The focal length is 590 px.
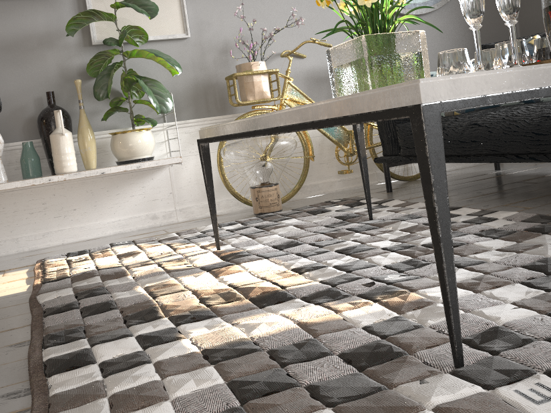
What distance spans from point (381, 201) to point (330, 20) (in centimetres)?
148

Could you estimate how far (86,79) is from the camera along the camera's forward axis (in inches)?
130

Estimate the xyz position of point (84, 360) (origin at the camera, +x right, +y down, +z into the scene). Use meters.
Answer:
(-0.41, 0.33, 1.31)

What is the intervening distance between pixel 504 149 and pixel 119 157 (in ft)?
6.37

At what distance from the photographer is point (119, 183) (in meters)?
3.42

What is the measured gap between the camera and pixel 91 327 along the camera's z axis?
1560 mm

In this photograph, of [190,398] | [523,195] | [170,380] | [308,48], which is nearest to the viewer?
[190,398]

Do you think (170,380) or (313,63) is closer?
(170,380)

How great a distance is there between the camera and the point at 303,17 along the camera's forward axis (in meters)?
3.79

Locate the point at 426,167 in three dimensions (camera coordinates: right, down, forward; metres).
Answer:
(0.25, -0.06, 0.97)

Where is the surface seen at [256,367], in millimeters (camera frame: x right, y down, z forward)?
(-36, 298, 1131)

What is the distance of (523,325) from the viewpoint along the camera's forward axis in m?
1.16

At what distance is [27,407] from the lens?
116cm

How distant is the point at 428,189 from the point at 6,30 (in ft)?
9.57

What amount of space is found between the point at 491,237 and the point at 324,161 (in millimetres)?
2025

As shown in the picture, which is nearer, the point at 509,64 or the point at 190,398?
the point at 190,398

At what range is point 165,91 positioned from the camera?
318cm

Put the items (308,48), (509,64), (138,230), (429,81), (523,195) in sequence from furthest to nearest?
(308,48), (138,230), (523,195), (509,64), (429,81)

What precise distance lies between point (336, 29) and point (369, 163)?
7.82 feet

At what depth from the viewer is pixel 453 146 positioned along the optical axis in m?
2.79

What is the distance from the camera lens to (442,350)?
1.10 metres

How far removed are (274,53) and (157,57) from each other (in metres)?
0.75

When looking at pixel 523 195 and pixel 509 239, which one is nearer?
pixel 509 239
